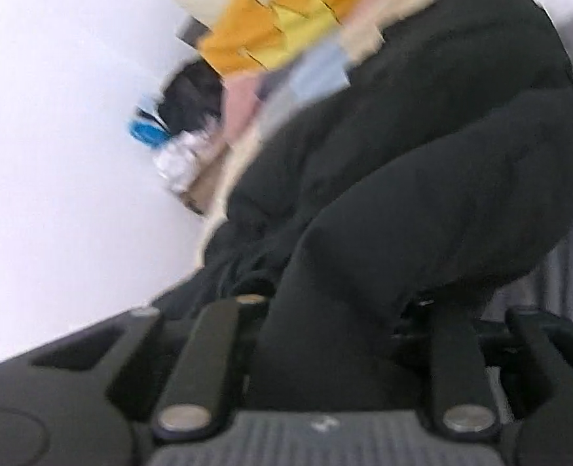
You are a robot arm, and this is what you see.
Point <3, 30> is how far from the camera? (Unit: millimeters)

1430 millimeters

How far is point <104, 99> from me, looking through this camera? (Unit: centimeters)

161.9 centimeters

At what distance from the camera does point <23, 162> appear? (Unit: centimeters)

140.4 centimeters

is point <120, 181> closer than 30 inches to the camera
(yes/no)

no

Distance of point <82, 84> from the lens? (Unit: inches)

62.3 inches

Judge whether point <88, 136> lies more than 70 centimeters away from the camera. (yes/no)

yes

